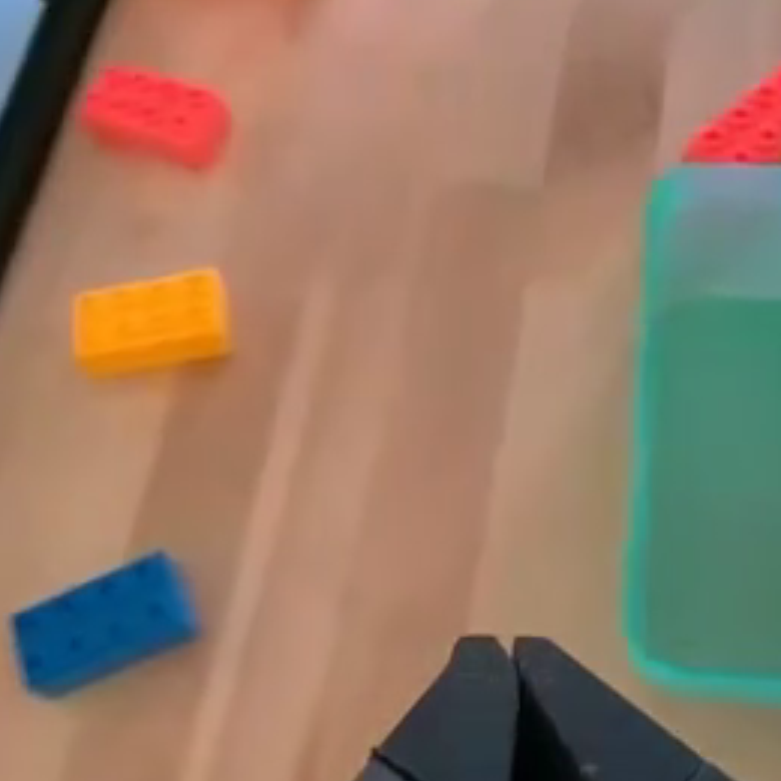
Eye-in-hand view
Can you estimate how wide the blue block at (x=121, y=620) actually is?
Answer:
The estimated width of the blue block at (x=121, y=620) is 36 mm.
The little red block at (x=154, y=115) width?
Answer:
From the image, the width of the little red block at (x=154, y=115) is estimated at 37 mm.
The yellow four-stud block at (x=154, y=322) length?
Answer:
The estimate for the length of the yellow four-stud block at (x=154, y=322) is 67 mm.
